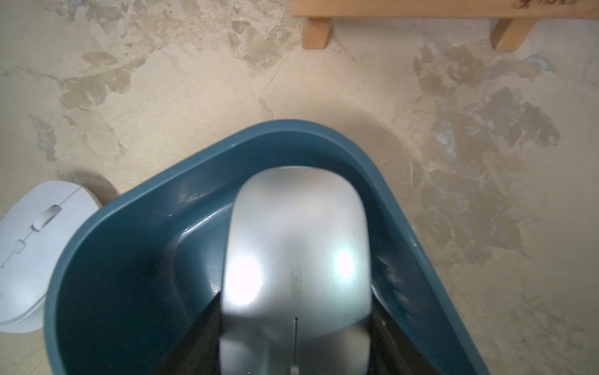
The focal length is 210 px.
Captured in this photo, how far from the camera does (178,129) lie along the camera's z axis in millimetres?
169

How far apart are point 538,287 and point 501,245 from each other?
3.8 centimetres

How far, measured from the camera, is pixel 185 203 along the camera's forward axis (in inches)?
5.07

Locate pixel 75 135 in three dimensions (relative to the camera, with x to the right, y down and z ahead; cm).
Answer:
(-17.8, -3.7, 16.8)

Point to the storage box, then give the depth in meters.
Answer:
(130, 227), 0.114 meters

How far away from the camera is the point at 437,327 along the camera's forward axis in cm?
10.5

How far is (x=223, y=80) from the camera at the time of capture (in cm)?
17.4

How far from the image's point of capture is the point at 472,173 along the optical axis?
16.5 cm

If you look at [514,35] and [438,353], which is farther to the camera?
[514,35]

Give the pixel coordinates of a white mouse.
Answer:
(31, 253)

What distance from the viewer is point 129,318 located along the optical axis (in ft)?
0.394

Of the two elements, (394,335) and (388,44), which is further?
(388,44)

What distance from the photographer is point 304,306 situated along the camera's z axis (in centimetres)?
6.7

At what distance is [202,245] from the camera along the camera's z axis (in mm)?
153

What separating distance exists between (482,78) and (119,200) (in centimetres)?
26.4

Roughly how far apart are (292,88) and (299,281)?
14.7cm

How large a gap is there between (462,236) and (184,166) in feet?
0.641

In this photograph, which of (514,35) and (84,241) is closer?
(84,241)

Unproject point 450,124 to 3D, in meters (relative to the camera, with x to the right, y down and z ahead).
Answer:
(0.124, -0.046, 0.170)
